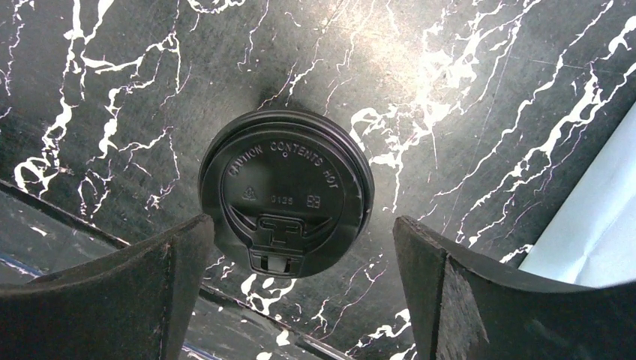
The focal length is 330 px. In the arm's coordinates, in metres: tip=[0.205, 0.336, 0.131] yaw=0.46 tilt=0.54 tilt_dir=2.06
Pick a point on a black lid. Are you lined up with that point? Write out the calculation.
Black lid: pixel (286, 178)
Where the gripper would land: (302, 212)
Gap right in the picture ≈ -0.008 m
Gap up in the picture ≈ 0.018 m
Picture right, in the arm's axes = (cos(yaw), sin(yaw)) = (cos(0.46), sin(0.46)) = (0.896, 0.444)
Picture up, in the arm's axes = (-sin(yaw), cos(yaw)) = (-0.444, 0.896)
Move = gap right × picture right + gap up × picture up = -0.008 × (0.896, 0.444) + 0.018 × (-0.444, 0.896) = (-0.015, 0.013) m
Target = tip + move = (0.205, 0.336) + (-0.015, 0.013) = (0.190, 0.349) m
Length of the move = √((-0.015)² + 0.013²) = 0.01985 m
Lined up (within 0.02 m)? 0.01985 < 0.02, so yes
